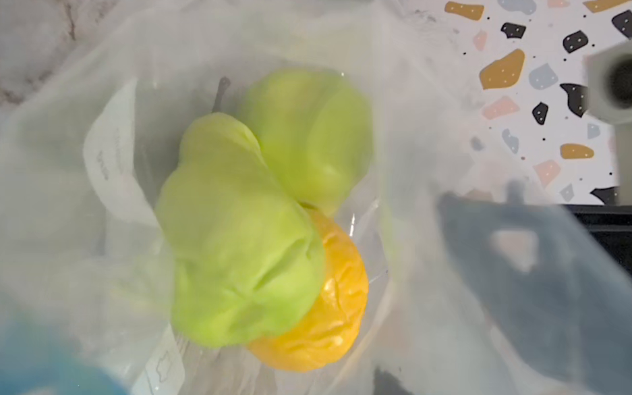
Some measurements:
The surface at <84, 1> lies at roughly 5.3 in from the camera.
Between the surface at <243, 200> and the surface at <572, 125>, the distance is 23.3 in.
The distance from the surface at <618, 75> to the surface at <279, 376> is 9.7 in.
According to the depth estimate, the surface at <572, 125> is 24.8 in from the camera.
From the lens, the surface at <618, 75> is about 8.6 in away.
